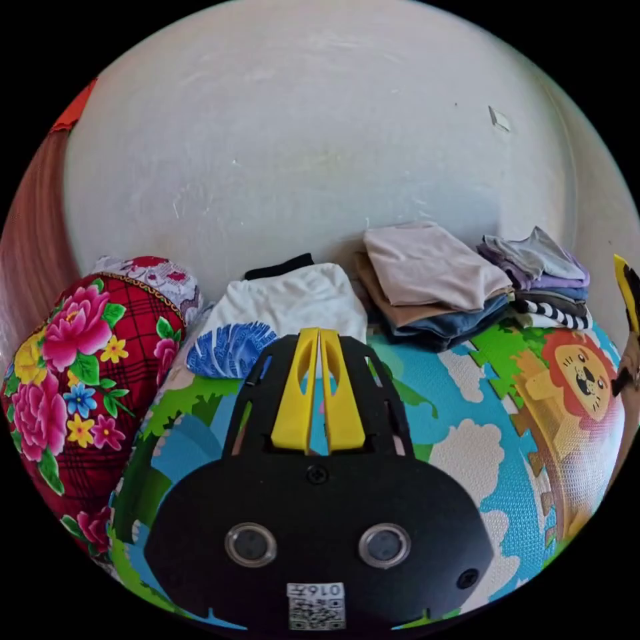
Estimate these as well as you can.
From where this photo was taken, how far away is the point at (224, 195) in cm? Leave out the unit.
44.1

Which is further into the scene, the point at (331, 289) or the point at (291, 234)?
point at (291, 234)

Report the depth value at the point at (180, 182). Give it in cm. Leave out the unit.
38.9

which of the point at (183, 369) and the point at (198, 370) does the camera see from farther away
point at (183, 369)

